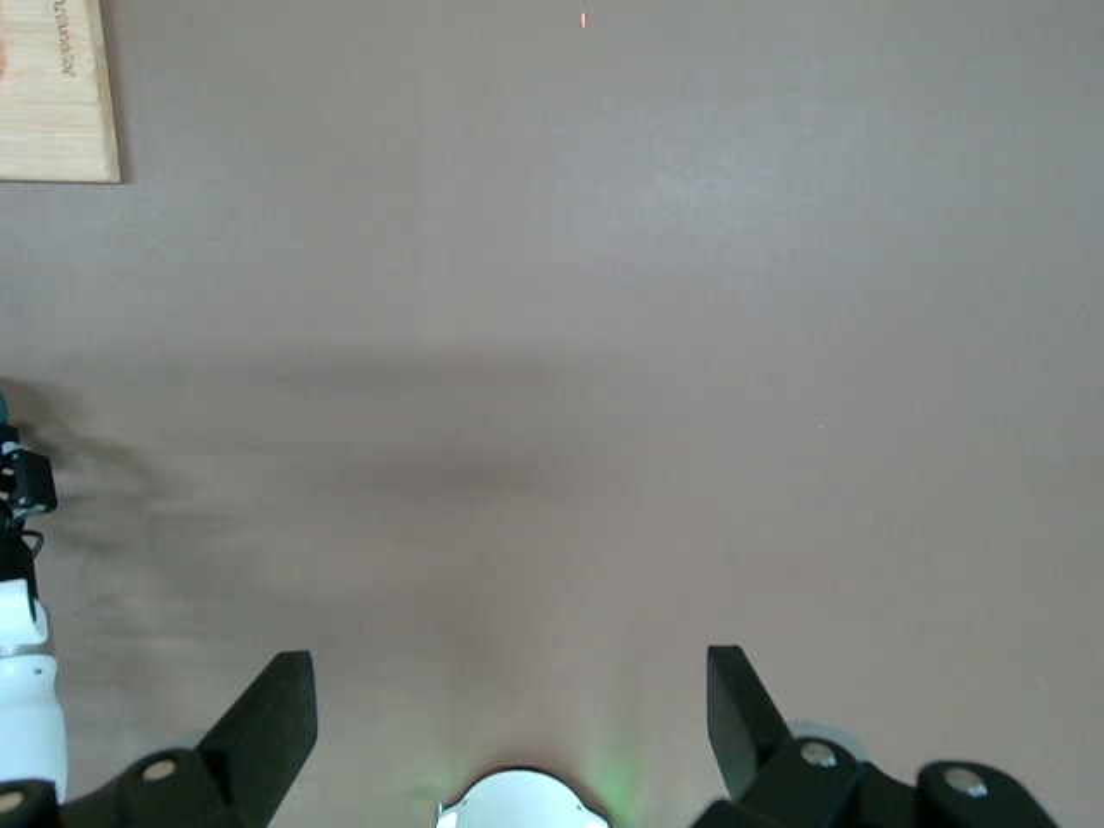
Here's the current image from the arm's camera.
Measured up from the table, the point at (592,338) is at 0 millimeters.
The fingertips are 468 millimeters off the table.
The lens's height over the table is 613 millimeters.
